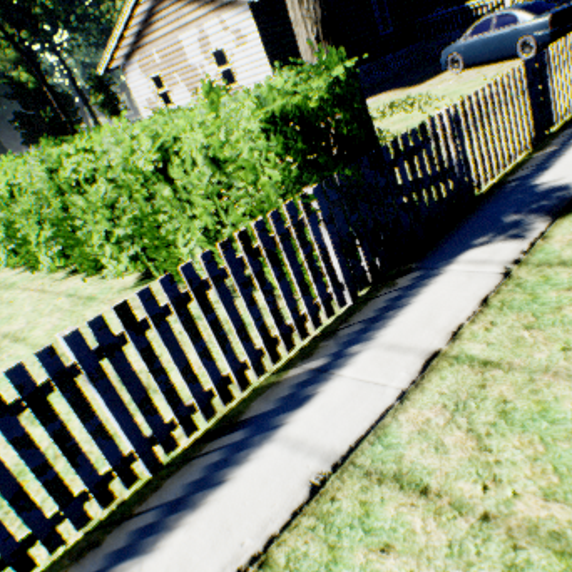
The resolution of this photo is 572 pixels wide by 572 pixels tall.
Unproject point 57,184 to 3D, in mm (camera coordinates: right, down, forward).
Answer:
(-3570, -1604, 9193)

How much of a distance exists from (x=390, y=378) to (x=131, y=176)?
4.65m

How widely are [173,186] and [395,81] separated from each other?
20124mm

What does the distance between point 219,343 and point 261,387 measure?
512mm

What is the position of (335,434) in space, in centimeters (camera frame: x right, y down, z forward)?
(36, 103, 367)

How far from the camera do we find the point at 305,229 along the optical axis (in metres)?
5.33

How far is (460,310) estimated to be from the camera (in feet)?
14.7

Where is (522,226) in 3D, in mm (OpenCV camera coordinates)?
(2577, -641, 5521)

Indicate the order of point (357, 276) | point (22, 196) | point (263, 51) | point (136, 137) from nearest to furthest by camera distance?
point (357, 276), point (136, 137), point (22, 196), point (263, 51)

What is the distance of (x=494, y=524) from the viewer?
2.55 m

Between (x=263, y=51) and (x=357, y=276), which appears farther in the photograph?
(x=263, y=51)

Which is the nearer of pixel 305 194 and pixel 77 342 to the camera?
pixel 77 342

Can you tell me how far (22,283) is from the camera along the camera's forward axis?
12089mm

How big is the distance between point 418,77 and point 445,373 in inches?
837

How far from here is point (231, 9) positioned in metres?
20.5

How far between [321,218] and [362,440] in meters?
2.38

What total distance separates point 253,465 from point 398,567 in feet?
4.57

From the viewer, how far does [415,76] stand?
76.4 ft

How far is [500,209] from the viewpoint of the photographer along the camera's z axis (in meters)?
6.15

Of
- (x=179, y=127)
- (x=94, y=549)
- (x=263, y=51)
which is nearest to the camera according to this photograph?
(x=94, y=549)

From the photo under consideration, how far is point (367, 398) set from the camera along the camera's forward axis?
12.7 ft

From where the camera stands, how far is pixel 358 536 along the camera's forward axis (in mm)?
2832

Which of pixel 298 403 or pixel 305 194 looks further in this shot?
pixel 305 194
